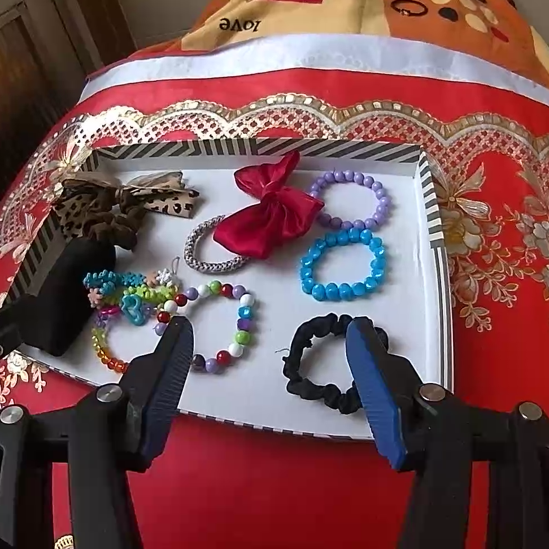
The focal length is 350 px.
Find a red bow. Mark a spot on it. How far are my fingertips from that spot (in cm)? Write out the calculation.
Where the fingertips would meet: pixel (266, 333), depth ≈ 12.9 cm
Red bow: pixel (273, 215), depth ≈ 25.7 cm
Ahead = object depth - fingertip depth = 25.7 - 12.9 = 12.8 cm
Right of the fingertips ≈ 0.6 cm
Down from the fingertips ≈ -5.2 cm
Distance = sqrt(ahead^2 + right^2 + down^2) = sqrt(12.8^2 + 0.6^2 + (-5.2)^2) = 13.8 cm
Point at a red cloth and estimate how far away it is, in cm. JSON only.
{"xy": [544, 260], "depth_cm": 21.9}
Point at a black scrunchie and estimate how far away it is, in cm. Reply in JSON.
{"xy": [318, 362], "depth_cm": 20.6}
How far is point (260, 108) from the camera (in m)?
0.334
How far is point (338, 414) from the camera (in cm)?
18.4
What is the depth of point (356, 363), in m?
0.103
